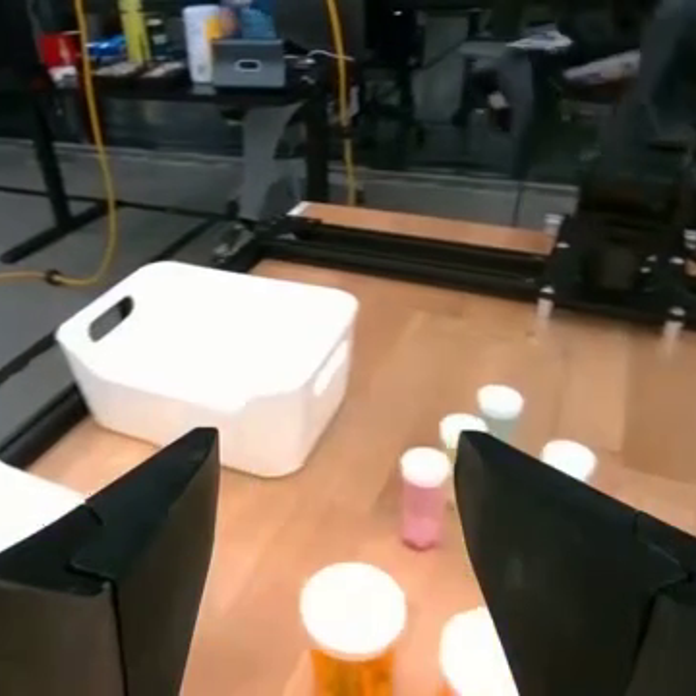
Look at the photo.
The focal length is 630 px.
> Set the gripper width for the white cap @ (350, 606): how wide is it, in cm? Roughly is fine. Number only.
5
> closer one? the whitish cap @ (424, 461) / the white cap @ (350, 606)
white cap
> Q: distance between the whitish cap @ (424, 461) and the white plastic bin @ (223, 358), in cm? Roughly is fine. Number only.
24
